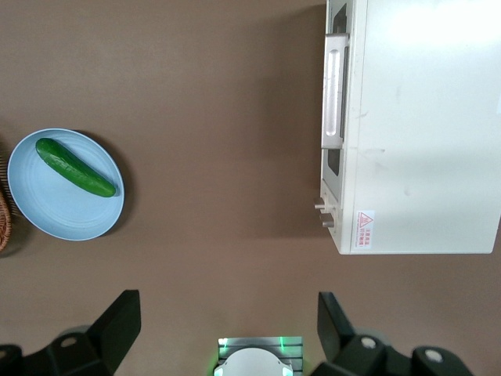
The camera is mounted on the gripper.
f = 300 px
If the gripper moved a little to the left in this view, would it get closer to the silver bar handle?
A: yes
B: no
B
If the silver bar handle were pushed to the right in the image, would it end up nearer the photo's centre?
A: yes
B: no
B
